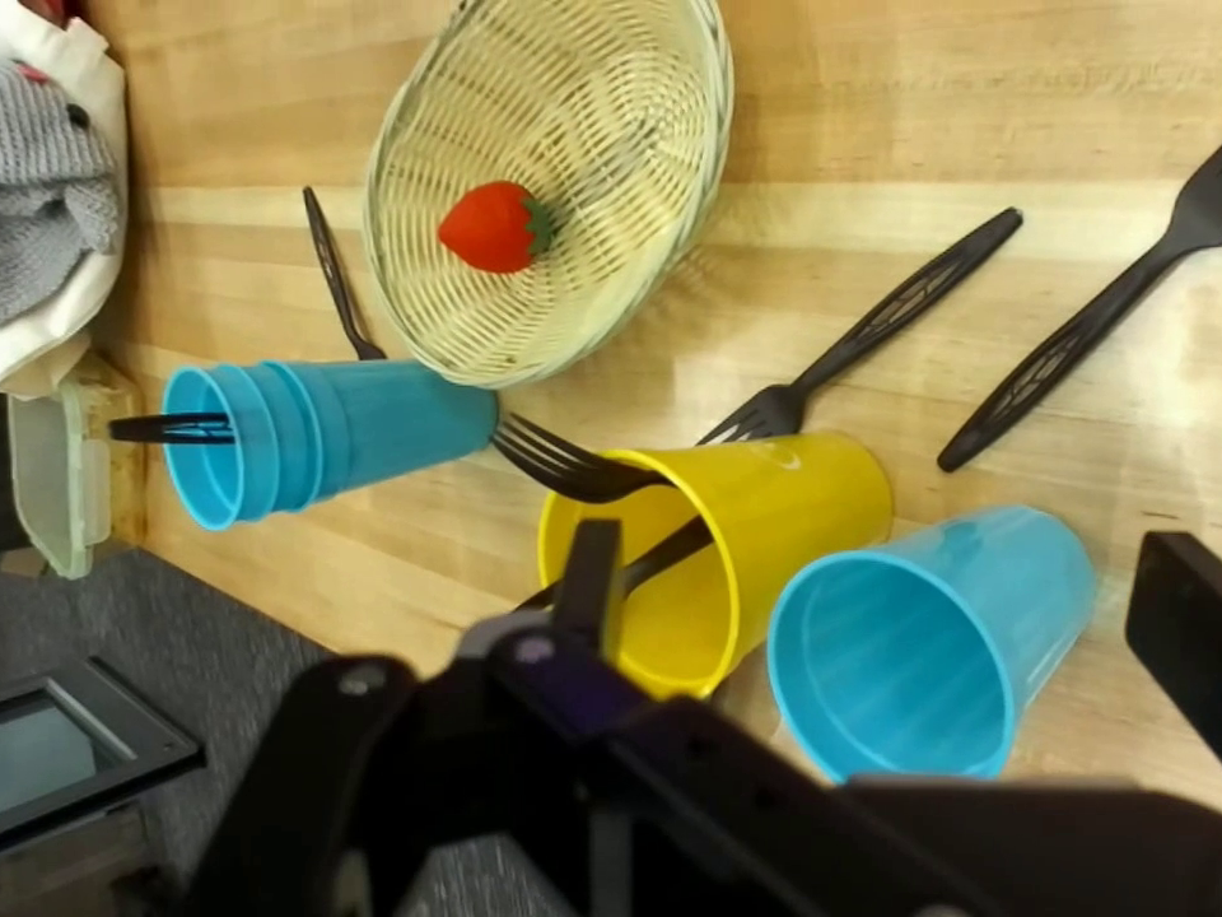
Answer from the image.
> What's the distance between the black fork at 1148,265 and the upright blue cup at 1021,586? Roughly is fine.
12 cm.
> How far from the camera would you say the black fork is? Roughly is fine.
31 cm.
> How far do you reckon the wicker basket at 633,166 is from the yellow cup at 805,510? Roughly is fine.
20 cm.
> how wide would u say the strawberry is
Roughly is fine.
5 cm.
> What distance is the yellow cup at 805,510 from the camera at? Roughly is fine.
32 cm.
